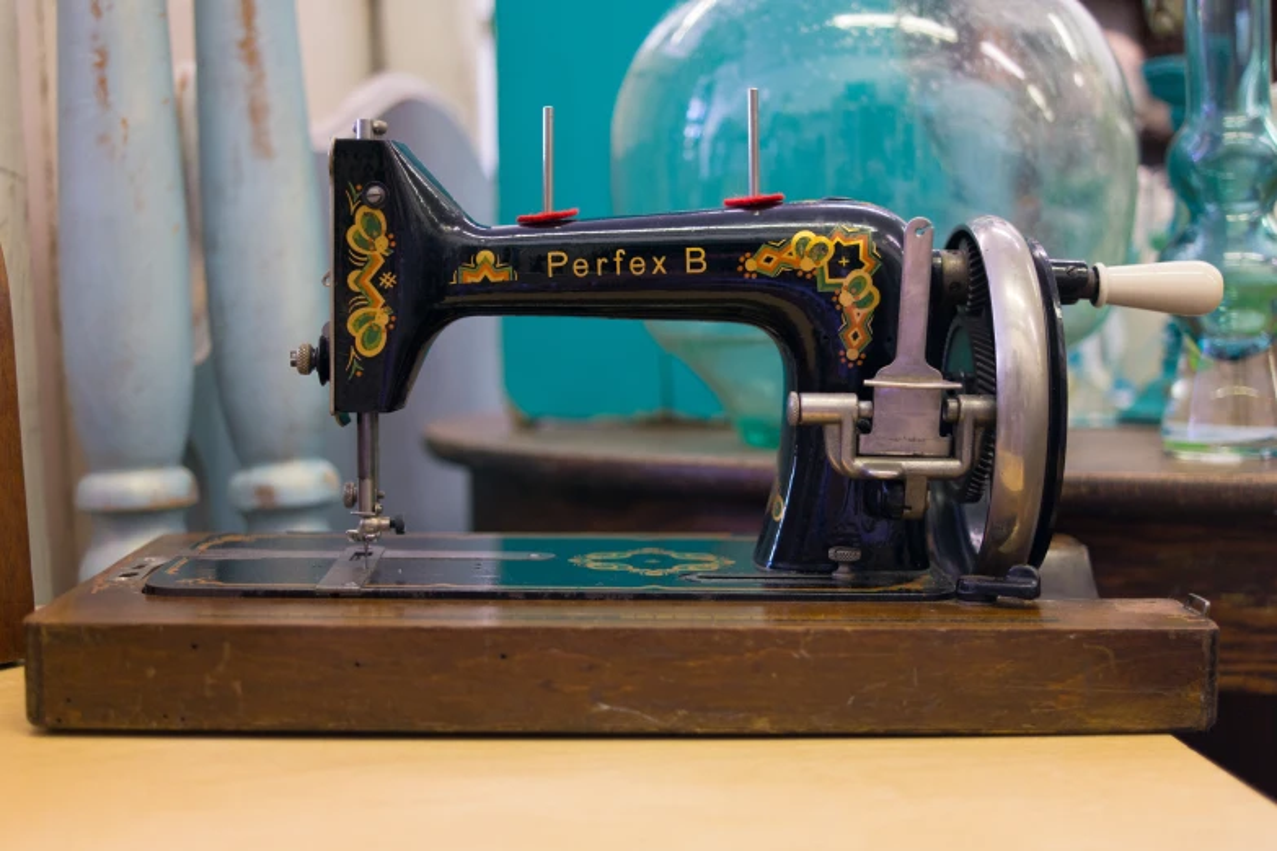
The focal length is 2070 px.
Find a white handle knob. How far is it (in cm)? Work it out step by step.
Position in the image: (1162, 287)
Endpoints: (1098, 286), (1222, 289)
Size in the image = √((1222 − 1098)² + (289 − 286)²) = 124 px
True size ≈ 5.6 cm
Depth = focal length × true size ÷ size in the image = 2070 × 5.6 ÷ 124 = 93.5 cm
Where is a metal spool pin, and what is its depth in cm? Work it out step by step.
Position in the image: (754, 145)
Endpoints: (752, 88), (754, 196)
Size in the image = √((754 − 752)² + (196 − 88)²) = 108 px
True size ≈ 5.1 cm
Depth = focal length × true size ÷ size in the image = 2070 × 5.1 ÷ 108 = 97.8 cm
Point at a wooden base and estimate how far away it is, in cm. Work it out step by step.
Position in the image: (614, 667)
Endpoints: (35, 659), (1209, 675)
Size in the image = √((1209 − 35)² + (675 − 659)²) = 1174 px
True size ≈ 49.6 cm
Depth = focal length × true size ÷ size in the image = 2070 × 49.6 ÷ 1174 = 87.5 cm
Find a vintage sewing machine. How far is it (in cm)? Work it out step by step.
Position in the image: (672, 612)
Endpoints: (28, 628), (1219, 294)
Size in the image = √((1219 − 28)² + (628 − 294)²) = 1237 px
True size ≈ 55.0 cm
Depth = focal length × true size ÷ size in the image = 2070 × 55.0 ÷ 1237 = 92.0 cm
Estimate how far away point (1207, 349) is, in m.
1.189
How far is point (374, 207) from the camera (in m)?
0.954
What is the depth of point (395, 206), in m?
0.956
